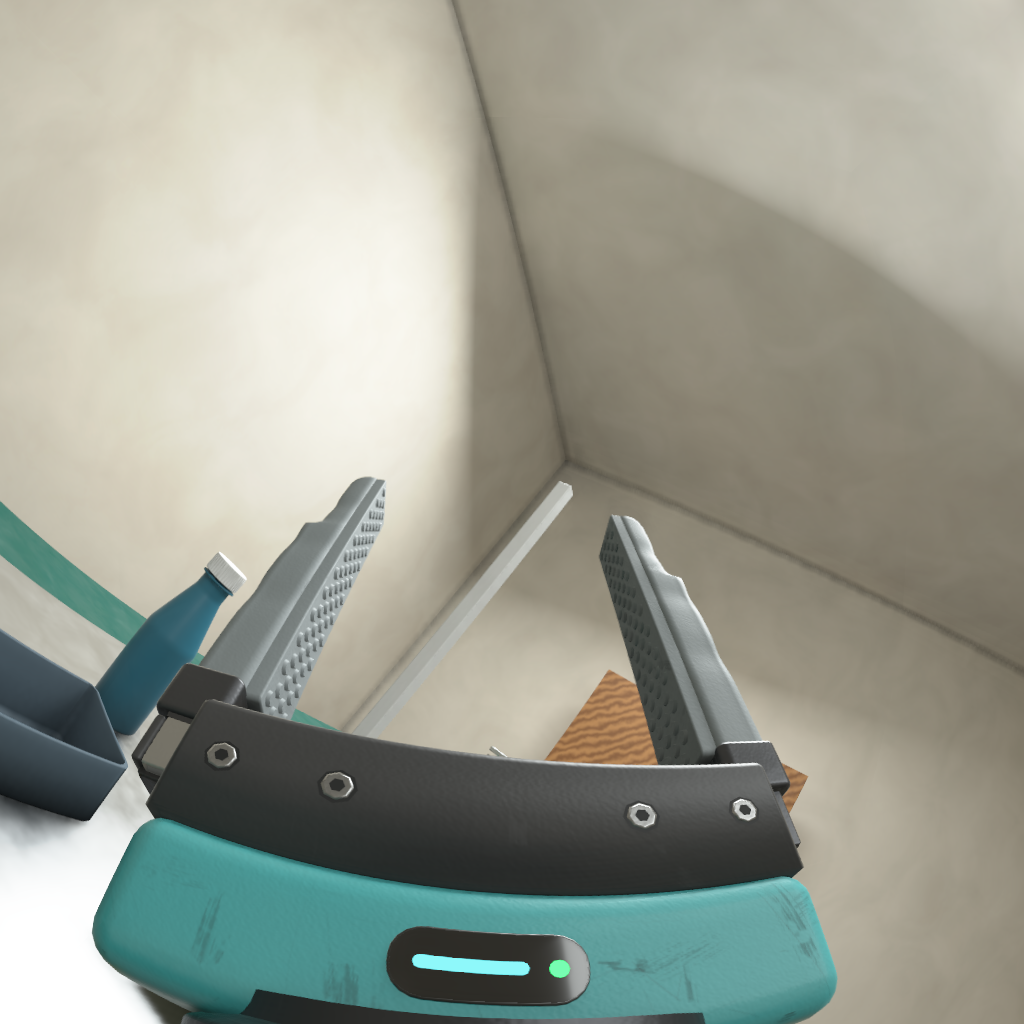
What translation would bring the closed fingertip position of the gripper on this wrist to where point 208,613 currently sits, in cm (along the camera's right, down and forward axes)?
(-24.0, 7.9, 18.1)

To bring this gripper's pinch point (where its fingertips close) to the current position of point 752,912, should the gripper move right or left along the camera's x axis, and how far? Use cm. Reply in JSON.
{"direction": "right", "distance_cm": 3.2}

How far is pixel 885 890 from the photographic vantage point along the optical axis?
1263 mm

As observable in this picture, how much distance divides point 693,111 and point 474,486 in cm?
186.3

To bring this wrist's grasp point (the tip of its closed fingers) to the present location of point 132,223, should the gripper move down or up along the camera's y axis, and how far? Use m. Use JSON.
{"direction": "up", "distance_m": 0.714}

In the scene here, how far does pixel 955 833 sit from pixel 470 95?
3.67m

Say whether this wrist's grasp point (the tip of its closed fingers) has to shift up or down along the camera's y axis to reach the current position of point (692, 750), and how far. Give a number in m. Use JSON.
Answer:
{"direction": "down", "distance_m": 0.041}

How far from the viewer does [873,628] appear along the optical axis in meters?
1.99

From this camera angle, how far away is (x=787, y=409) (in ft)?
5.70

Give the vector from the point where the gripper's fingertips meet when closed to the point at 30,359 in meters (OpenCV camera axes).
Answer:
(-1.149, -0.368, 0.601)

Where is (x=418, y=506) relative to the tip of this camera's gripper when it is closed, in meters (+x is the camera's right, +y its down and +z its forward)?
(-0.403, -0.026, 2.000)

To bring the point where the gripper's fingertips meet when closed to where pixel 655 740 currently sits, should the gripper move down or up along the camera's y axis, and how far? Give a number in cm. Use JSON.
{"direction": "down", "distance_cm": 4.6}

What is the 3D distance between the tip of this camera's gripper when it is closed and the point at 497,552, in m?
2.61

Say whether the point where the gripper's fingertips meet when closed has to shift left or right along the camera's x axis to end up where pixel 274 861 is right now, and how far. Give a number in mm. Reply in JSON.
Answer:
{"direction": "left", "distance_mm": 19}

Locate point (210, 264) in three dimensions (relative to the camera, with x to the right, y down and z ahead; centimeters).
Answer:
(-81.1, -66.6, 106.9)

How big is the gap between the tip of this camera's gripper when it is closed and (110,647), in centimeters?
51.4

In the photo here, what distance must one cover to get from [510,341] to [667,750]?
2.28 m

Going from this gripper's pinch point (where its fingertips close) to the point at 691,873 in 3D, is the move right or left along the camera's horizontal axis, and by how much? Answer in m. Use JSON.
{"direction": "right", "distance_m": 0.026}

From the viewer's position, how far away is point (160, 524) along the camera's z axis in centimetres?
124.1

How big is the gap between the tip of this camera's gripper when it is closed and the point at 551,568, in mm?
2492
